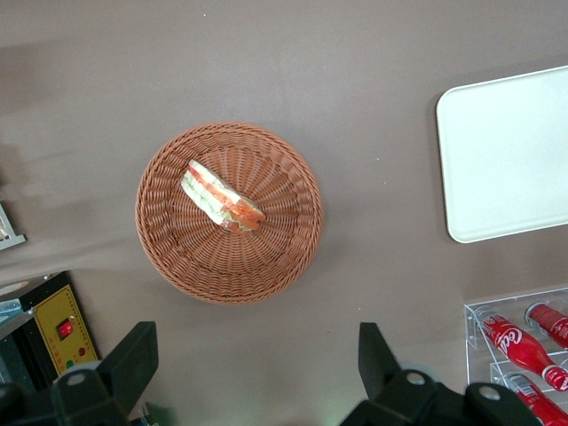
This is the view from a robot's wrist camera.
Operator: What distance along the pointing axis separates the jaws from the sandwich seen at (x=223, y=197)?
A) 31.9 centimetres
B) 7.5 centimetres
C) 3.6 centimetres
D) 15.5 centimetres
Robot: A
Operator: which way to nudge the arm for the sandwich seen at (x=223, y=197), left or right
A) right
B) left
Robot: B
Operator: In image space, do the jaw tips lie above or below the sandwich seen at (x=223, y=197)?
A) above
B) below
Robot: B
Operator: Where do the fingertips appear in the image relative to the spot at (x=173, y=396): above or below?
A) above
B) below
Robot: A
